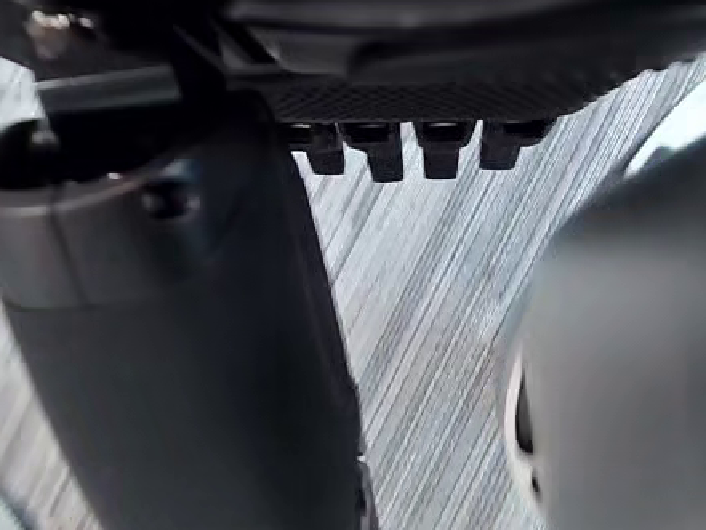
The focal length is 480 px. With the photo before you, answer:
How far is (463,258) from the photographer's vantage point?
55.8 cm

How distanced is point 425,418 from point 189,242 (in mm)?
543

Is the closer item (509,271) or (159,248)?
(159,248)

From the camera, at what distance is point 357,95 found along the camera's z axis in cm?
6.5

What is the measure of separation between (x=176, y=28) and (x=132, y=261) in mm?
24

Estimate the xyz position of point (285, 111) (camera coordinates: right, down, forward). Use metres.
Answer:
(-0.009, -0.021, 0.067)

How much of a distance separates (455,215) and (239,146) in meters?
0.535

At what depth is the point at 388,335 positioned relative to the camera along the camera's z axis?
0.584m

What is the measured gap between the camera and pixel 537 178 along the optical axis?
1.760ft

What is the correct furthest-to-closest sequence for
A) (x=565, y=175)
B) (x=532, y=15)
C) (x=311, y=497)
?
1. (x=565, y=175)
2. (x=311, y=497)
3. (x=532, y=15)

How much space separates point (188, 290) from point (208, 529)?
3.2 centimetres

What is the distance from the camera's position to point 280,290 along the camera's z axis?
0.060m

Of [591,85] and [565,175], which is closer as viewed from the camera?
[591,85]

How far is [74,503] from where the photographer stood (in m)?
0.735

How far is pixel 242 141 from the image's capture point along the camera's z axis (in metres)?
0.056

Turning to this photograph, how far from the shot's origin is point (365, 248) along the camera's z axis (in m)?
0.612

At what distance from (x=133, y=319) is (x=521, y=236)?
0.529m

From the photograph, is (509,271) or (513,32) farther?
(509,271)

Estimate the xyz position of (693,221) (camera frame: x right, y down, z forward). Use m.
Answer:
(0.114, -0.014, 0.153)

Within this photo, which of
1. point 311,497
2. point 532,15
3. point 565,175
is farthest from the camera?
point 565,175

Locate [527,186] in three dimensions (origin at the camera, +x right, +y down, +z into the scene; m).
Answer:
(0.202, -0.091, 0.540)

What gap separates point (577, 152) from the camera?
52.2 centimetres
